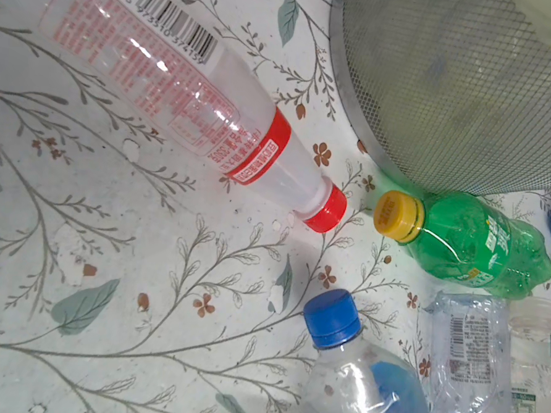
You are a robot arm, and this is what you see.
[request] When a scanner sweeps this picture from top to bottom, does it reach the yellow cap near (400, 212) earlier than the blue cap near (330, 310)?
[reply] yes
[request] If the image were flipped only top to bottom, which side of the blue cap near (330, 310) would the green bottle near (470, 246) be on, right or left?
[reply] right
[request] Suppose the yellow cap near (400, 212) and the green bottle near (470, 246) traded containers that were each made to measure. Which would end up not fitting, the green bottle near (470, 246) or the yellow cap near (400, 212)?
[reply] the green bottle
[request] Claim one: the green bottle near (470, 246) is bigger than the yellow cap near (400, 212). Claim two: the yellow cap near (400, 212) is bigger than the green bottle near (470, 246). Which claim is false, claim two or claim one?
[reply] claim two
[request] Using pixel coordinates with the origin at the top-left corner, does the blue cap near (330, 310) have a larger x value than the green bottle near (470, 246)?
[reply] no
